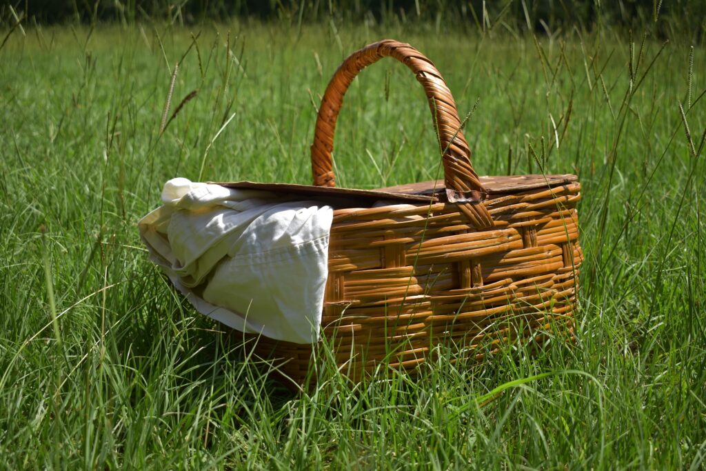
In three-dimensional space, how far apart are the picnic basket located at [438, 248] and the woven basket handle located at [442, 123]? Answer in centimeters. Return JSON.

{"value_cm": 12.8}

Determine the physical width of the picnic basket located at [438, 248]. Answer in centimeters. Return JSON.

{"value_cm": 36.0}

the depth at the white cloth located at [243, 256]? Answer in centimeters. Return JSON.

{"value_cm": 98.6}

